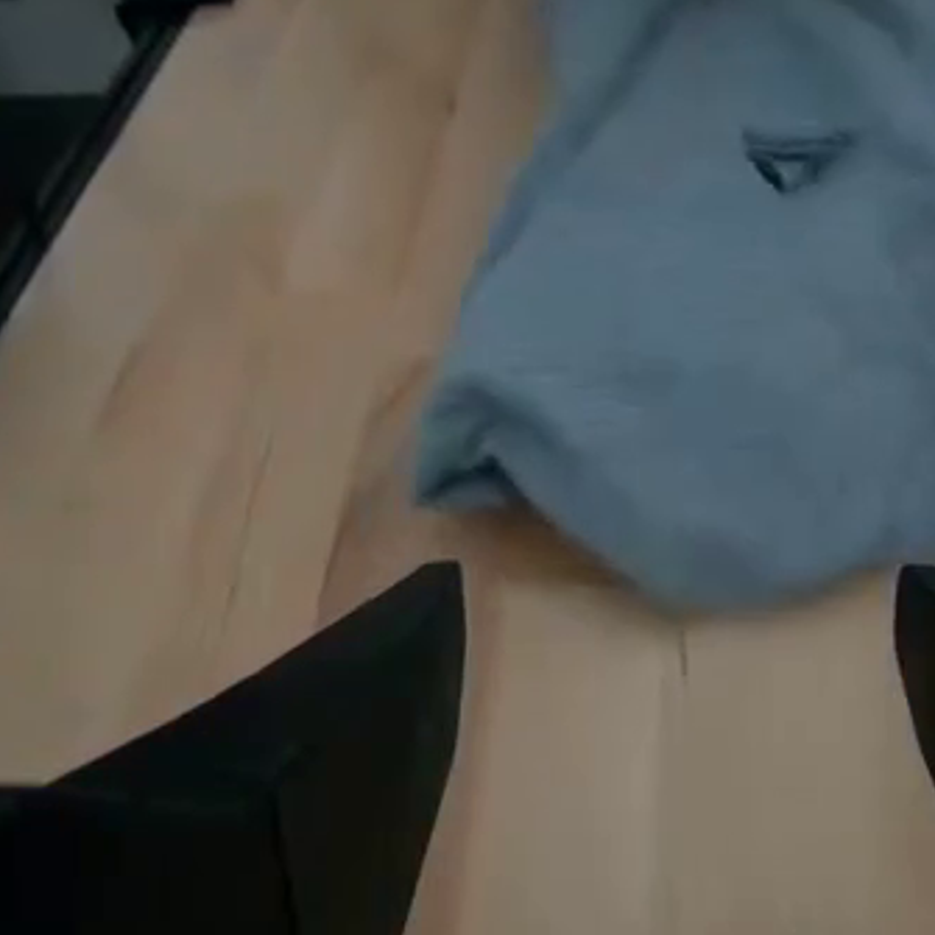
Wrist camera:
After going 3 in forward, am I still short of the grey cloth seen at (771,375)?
yes

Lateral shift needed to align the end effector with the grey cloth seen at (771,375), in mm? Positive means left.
-35

